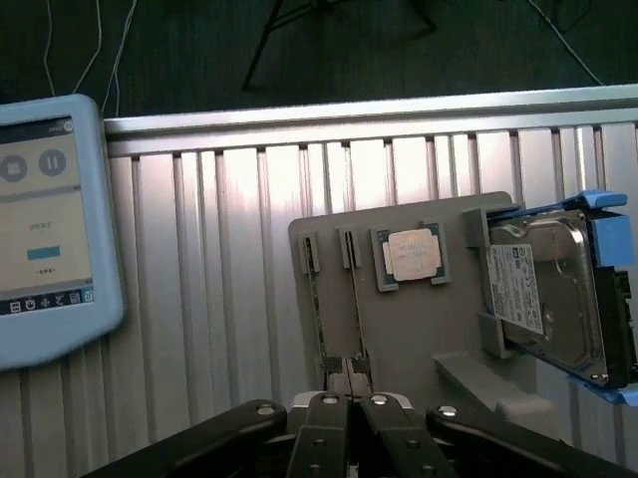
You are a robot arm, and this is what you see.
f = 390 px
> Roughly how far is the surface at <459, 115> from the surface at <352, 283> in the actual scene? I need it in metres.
Roughly 0.189 m in a straight line.
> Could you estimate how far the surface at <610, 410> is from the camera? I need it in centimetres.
I'd say 36.4 cm.
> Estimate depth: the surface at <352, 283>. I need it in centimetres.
35.7 cm or so.
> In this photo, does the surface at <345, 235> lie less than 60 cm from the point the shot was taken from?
Yep
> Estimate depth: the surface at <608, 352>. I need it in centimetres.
Estimated at 21.1 cm.
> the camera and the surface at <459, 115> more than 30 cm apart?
Yep
